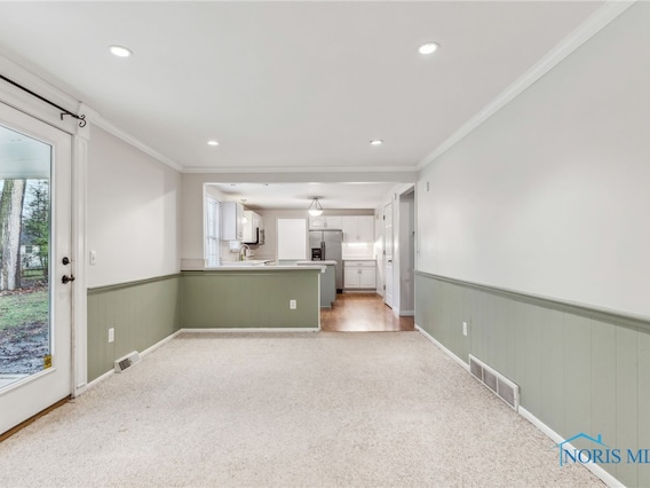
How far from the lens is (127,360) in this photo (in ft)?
10.7

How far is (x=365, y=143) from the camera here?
12.3ft

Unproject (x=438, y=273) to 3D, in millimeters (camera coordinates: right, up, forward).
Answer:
(1349, -349, 4025)

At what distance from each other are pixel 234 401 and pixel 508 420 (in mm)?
1960

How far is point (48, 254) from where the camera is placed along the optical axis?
2.42m

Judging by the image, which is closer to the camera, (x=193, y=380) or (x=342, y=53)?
(x=342, y=53)

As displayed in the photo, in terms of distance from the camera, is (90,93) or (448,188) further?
(448,188)

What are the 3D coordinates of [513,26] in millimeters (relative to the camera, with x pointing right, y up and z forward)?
(974, 1124, 1769)

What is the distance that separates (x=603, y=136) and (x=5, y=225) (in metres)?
3.52

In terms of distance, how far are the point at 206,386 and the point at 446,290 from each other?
2.64m

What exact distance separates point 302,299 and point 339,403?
2.38 m

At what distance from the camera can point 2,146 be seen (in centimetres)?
208

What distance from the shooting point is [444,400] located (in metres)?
2.62

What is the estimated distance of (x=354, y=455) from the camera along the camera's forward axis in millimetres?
1898

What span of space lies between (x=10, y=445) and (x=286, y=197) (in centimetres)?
587

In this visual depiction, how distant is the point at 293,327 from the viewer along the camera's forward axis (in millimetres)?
4819

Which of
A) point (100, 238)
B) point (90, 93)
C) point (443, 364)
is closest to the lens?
point (90, 93)

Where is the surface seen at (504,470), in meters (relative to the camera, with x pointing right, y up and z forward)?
(0.94, -1.19, 1.80)

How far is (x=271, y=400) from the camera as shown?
2.58 metres

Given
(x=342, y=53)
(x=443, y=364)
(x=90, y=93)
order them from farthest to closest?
(x=443, y=364)
(x=90, y=93)
(x=342, y=53)

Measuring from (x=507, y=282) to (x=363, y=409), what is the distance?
1.44 metres

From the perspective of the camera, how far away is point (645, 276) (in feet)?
4.95

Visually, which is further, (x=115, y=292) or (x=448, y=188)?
(x=448, y=188)
